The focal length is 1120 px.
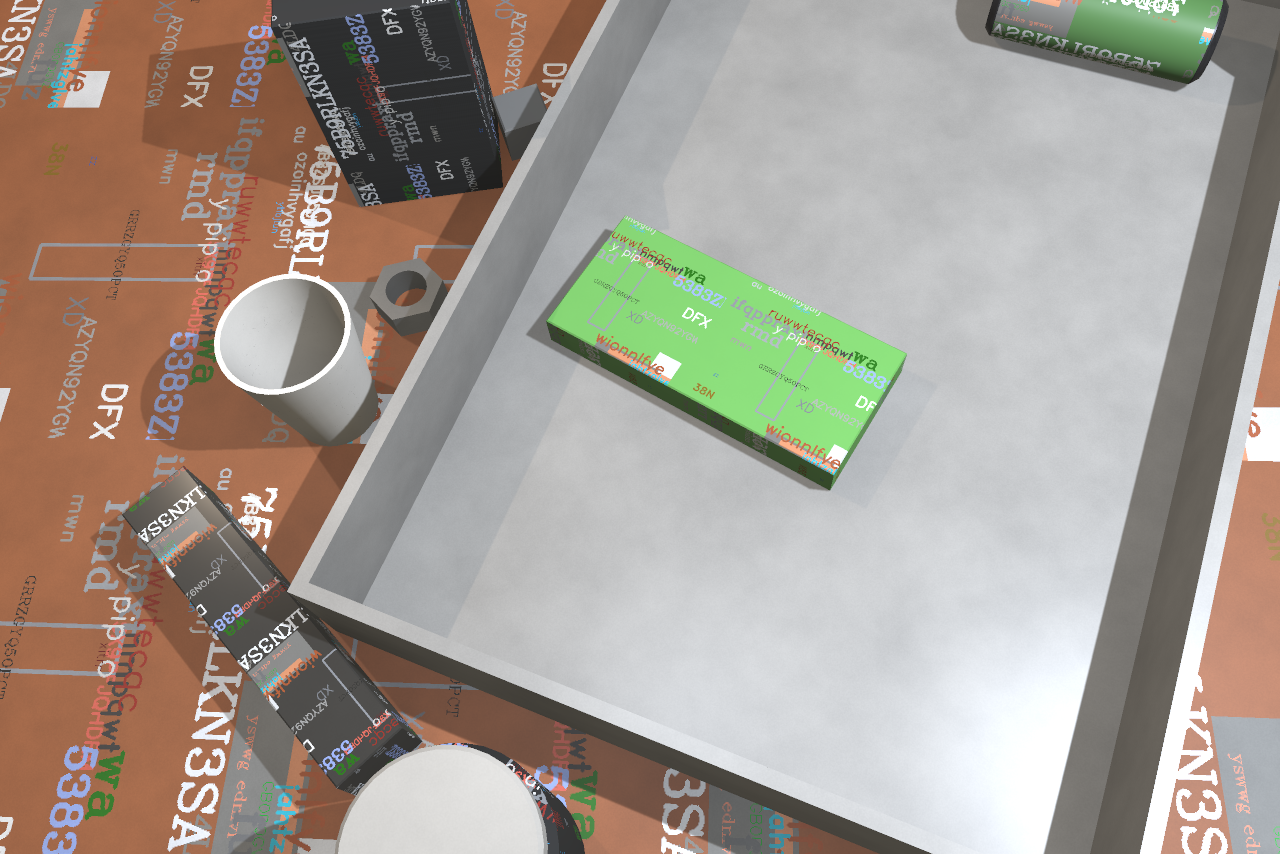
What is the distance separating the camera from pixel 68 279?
70.7 centimetres

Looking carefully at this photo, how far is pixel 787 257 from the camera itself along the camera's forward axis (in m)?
0.68

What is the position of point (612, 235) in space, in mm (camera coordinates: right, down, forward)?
(-16, -114, 662)

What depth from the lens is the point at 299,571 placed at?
0.54 metres

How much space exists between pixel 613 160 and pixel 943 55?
0.23m

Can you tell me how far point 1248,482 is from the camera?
0.60 meters

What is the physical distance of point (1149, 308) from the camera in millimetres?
645

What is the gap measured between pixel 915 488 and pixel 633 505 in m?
0.15

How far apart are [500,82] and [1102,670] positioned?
518mm

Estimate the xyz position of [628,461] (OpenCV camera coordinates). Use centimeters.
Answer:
(-0.6, 1.9, 62.7)

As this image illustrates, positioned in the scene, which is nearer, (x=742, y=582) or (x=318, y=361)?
(x=742, y=582)

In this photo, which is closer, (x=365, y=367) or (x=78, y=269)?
(x=365, y=367)

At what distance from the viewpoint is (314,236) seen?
708 mm

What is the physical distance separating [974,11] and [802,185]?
0.18m

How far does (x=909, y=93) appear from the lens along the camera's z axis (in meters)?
0.72

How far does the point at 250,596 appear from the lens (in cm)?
56.7

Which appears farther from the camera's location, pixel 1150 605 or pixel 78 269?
pixel 78 269

